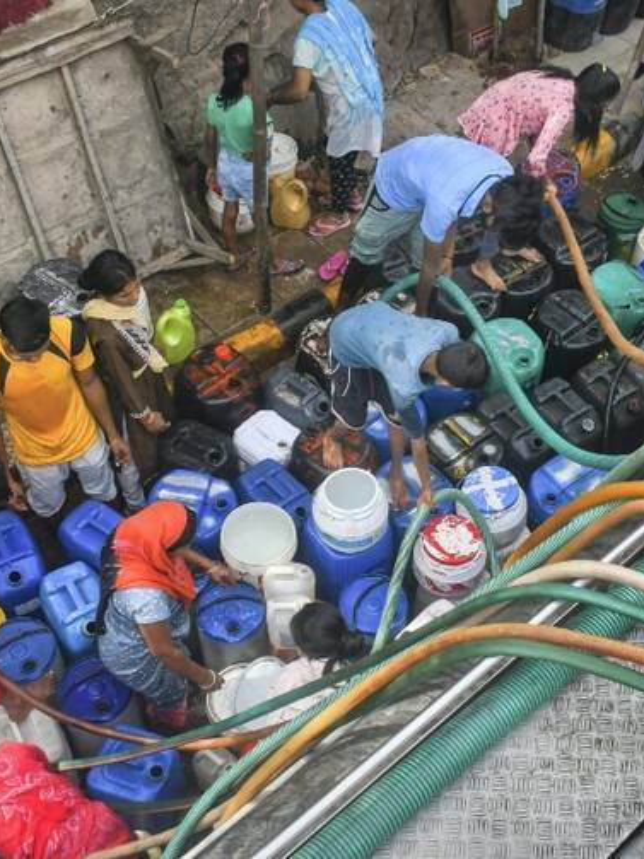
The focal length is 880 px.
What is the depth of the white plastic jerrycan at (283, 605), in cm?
399.8
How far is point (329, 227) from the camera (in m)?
6.758
